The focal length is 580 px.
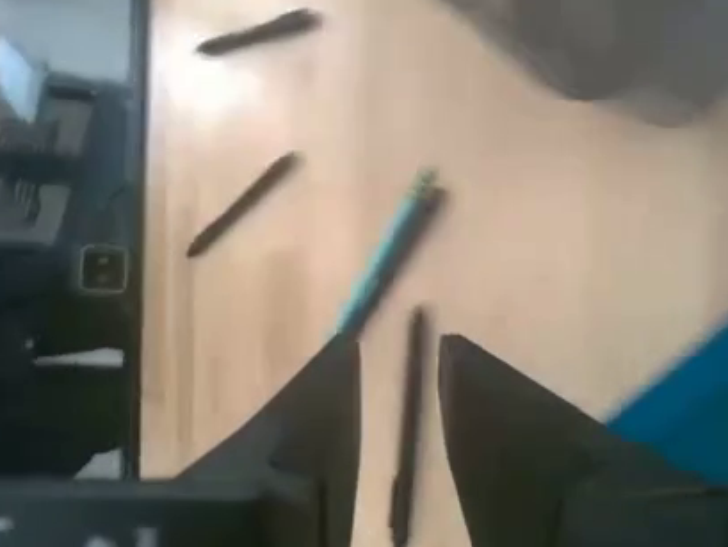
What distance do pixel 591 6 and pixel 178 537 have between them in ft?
0.987

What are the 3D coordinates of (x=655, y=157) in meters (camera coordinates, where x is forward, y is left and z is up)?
(0.253, -0.125, 0.050)

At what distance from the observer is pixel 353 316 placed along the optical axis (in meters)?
0.354

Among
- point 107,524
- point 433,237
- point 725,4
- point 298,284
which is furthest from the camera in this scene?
point 298,284

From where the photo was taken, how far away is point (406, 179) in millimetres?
338

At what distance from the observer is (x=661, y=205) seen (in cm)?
25.0

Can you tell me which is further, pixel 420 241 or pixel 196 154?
pixel 196 154

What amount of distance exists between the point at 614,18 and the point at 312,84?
19.6 centimetres

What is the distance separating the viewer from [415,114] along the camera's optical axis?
1.102 feet

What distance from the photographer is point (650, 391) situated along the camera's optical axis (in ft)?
0.761

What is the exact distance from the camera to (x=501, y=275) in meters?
0.297

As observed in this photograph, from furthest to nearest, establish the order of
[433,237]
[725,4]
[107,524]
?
[433,237] > [725,4] > [107,524]

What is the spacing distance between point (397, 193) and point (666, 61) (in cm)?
14.9

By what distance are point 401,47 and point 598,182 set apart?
0.148 m

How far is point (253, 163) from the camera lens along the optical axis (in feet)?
1.409

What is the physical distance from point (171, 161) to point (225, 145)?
79mm

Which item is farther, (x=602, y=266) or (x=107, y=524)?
(x=602, y=266)

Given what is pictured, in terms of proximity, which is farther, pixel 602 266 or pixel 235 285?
pixel 235 285

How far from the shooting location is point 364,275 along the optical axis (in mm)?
352

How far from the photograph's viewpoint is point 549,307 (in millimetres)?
280

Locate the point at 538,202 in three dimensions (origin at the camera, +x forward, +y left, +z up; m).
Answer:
(0.286, -0.085, 0.035)

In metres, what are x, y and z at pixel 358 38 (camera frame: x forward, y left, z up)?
(0.367, 0.004, 0.150)

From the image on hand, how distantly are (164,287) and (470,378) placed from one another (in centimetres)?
46.1
